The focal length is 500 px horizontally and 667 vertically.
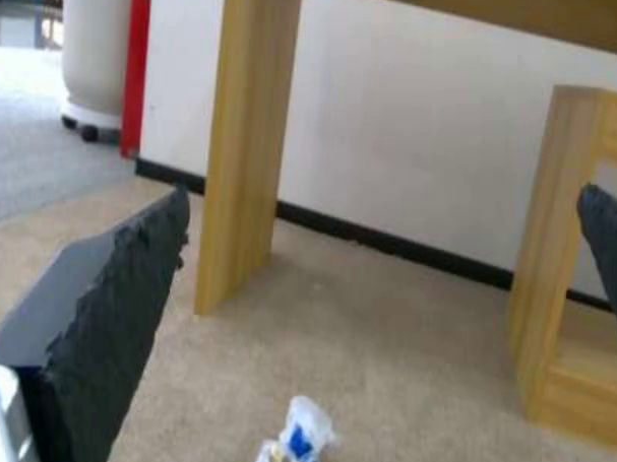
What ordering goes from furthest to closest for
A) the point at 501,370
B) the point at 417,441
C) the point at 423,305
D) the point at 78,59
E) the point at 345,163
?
the point at 78,59
the point at 345,163
the point at 423,305
the point at 501,370
the point at 417,441

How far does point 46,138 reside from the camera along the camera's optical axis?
193.6 centimetres

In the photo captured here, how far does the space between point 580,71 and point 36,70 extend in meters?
3.143

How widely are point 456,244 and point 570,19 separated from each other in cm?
59.8

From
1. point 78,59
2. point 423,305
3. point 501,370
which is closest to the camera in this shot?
point 501,370

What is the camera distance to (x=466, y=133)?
1.428m

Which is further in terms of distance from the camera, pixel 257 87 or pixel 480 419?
pixel 257 87

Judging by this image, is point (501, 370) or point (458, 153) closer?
point (501, 370)

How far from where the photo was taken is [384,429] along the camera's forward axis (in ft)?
2.679

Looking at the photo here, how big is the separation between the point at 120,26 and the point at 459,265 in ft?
4.848

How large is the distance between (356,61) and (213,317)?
776 millimetres

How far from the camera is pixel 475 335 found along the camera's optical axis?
1169 millimetres

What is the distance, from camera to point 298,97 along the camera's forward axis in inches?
61.37

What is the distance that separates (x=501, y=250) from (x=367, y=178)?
1.449 feet

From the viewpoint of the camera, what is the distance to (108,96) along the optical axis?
2.054 meters

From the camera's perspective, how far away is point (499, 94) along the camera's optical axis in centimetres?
138.6

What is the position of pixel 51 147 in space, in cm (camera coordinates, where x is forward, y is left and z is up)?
(184.7, 92.4, 23.0)

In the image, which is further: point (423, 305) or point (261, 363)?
point (423, 305)

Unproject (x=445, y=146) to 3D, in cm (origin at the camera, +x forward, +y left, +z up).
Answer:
(145.0, -41.9, 19.3)

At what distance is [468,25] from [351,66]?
35.8 centimetres

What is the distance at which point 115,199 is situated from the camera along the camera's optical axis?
1525 millimetres

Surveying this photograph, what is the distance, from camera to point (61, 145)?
1.900m

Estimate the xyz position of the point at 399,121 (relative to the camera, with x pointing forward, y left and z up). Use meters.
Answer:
(1.479, -0.285, 0.254)
